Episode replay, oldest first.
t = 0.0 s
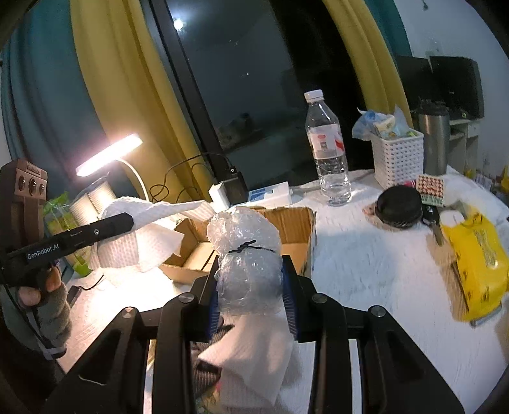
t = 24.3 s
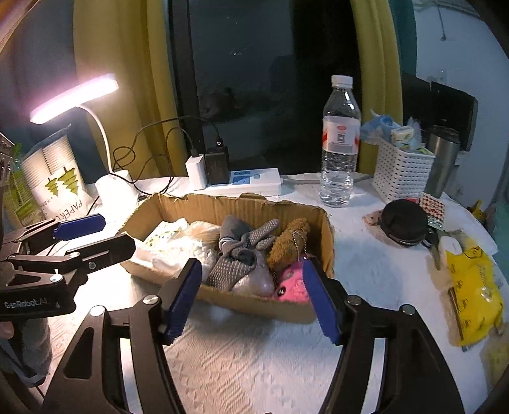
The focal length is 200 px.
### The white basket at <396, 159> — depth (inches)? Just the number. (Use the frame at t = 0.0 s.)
11.6

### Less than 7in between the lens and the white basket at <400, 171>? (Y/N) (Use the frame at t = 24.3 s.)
N

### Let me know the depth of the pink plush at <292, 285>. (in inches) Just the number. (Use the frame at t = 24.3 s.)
7.1

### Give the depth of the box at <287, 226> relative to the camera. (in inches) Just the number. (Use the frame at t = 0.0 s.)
12.3

